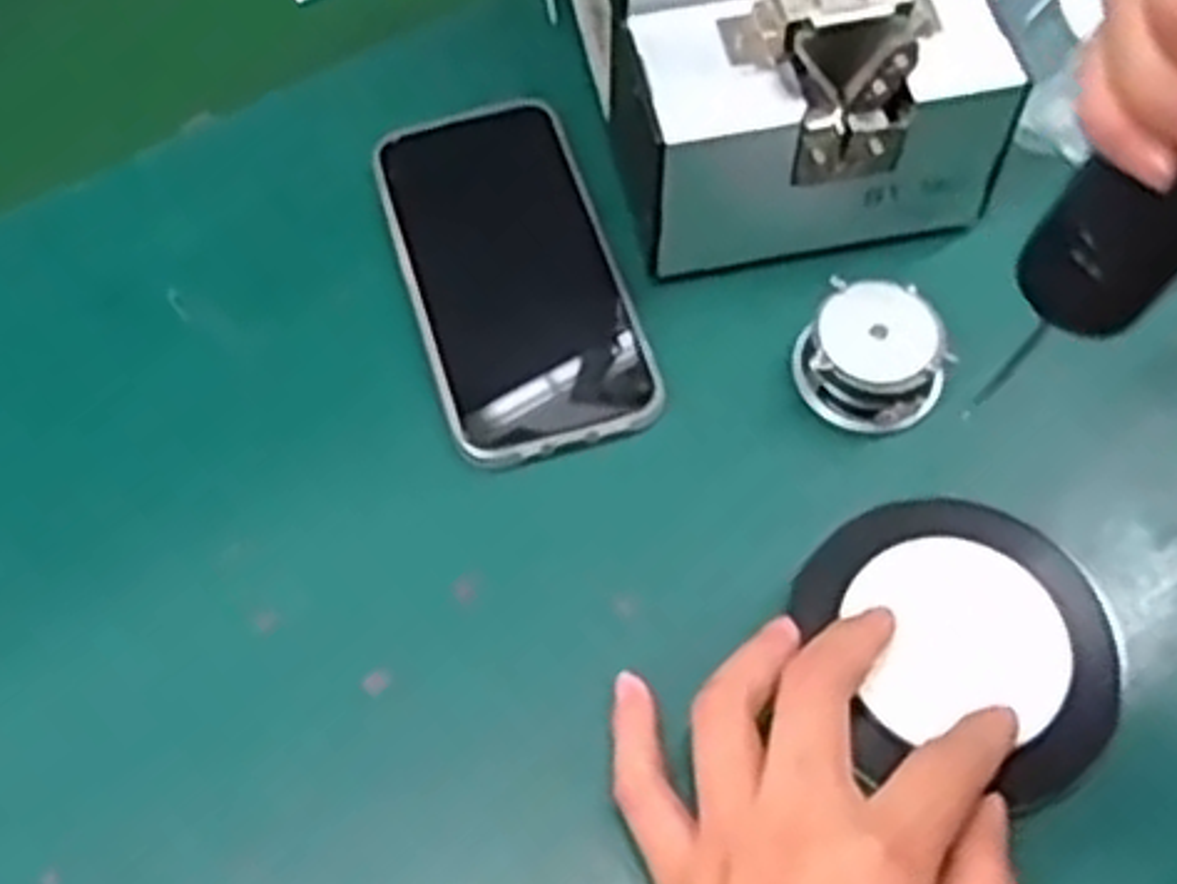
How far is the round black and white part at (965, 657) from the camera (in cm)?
43.8
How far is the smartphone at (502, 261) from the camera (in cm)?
51.5
